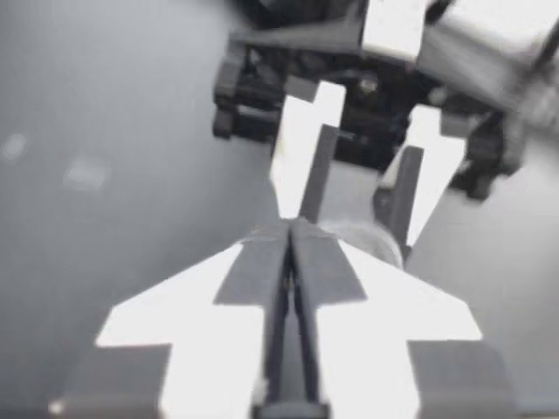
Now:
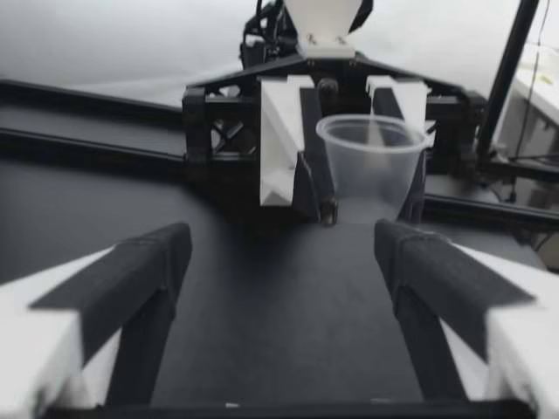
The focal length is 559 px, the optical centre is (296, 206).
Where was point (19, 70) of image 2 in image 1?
out of view
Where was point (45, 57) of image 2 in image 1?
out of view
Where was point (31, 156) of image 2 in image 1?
out of view
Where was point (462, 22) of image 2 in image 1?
out of view
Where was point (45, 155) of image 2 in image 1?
out of view
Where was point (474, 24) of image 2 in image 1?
out of view
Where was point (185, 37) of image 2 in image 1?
out of view
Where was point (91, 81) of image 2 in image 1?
out of view
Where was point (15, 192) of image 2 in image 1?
out of view
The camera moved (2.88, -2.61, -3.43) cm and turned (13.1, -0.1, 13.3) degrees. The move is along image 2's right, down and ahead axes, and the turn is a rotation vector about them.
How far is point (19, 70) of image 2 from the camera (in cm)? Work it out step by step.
Match in image 1: out of view, so can't triangulate
Depth: about 86.9 cm
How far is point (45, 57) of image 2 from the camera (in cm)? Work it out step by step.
Match in image 1: out of view, so can't triangulate
Depth: about 86.6 cm
